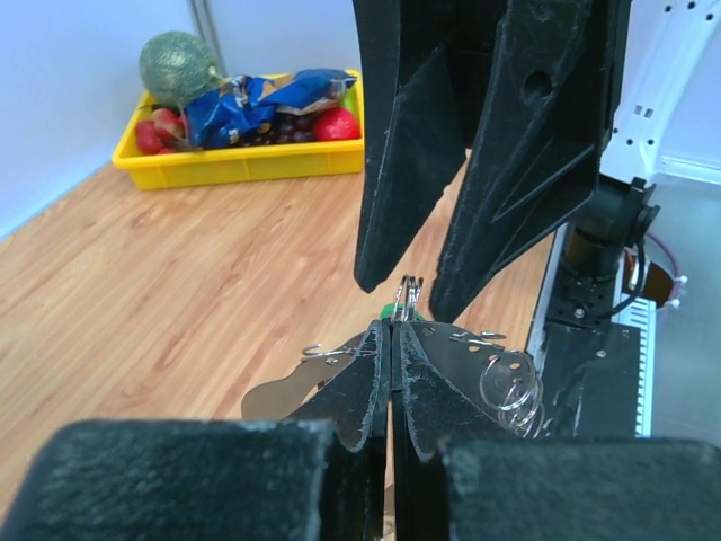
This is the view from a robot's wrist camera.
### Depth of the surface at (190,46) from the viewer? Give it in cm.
76.5

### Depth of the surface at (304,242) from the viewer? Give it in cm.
66.2

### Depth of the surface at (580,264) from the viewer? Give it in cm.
56.0

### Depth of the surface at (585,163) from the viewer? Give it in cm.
16.3

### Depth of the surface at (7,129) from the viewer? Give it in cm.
69.3

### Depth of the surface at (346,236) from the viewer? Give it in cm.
66.4

